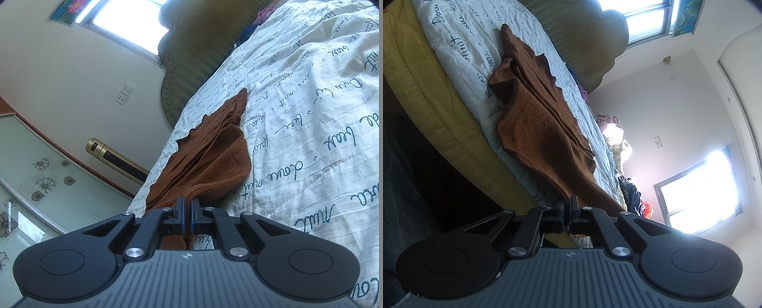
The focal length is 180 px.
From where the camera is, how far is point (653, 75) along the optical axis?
7.874 ft

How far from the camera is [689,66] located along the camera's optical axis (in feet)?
7.06

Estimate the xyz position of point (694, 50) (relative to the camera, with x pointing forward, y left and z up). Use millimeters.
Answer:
(2033, -2160, 1875)

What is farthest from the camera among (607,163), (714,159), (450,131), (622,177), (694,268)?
(714,159)

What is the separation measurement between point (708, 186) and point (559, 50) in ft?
9.30

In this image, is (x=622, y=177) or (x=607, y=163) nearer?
(x=607, y=163)

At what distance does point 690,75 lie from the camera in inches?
85.18

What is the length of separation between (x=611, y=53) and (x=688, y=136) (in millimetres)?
1673

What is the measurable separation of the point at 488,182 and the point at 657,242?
7.59 inches

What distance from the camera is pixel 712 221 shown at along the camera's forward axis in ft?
6.88

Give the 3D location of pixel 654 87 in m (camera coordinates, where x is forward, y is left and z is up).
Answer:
(2.404, -1.344, 1.128)

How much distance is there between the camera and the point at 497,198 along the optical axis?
208 mm

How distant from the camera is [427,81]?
0.408 ft

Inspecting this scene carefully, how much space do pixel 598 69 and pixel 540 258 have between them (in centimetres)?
233.4

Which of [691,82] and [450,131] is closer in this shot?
[450,131]

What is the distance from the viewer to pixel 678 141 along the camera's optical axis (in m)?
2.30

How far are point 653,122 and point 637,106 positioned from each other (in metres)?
0.35

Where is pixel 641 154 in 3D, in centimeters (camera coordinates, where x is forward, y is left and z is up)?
(249.9, -108.1, 6.7)

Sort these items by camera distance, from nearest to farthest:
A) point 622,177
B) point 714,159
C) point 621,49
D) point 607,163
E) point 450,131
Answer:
point 450,131 < point 607,163 < point 622,177 < point 621,49 < point 714,159

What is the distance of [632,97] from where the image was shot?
2525mm

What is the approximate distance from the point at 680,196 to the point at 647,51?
2238 millimetres

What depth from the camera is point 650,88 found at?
2425 mm
